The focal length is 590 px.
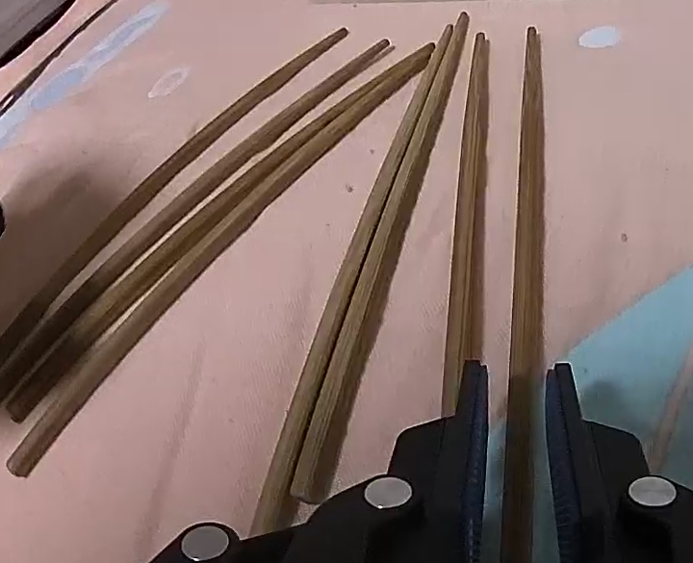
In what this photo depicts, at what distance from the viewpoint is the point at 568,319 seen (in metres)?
0.151

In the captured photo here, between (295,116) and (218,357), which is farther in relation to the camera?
(295,116)

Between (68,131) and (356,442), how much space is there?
28.2cm

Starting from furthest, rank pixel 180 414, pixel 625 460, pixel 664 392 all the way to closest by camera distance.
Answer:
pixel 180 414, pixel 664 392, pixel 625 460

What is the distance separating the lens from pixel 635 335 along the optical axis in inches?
5.54

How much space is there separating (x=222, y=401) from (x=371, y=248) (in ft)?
0.215

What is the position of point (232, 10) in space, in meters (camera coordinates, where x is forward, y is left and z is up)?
(0.372, 0.087, 0.180)

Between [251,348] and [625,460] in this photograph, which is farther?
[251,348]

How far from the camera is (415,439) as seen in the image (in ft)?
0.329

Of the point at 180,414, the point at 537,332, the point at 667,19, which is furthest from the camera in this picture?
the point at 667,19

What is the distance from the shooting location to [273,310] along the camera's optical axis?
186mm

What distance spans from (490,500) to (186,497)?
82mm

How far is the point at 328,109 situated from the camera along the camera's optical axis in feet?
0.824

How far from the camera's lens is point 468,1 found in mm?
287

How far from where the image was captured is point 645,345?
0.138m

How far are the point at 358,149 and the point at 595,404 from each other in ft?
0.443

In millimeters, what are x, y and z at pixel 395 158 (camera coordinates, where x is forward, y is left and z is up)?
(212, -17, 44)

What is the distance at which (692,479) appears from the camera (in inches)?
4.44

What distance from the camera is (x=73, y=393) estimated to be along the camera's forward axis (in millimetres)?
190

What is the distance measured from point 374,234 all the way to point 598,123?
92 millimetres

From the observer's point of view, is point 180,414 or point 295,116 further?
point 295,116

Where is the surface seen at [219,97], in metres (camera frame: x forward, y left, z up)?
(0.288, 0.068, 0.090)

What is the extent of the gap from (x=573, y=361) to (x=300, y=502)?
0.257 ft
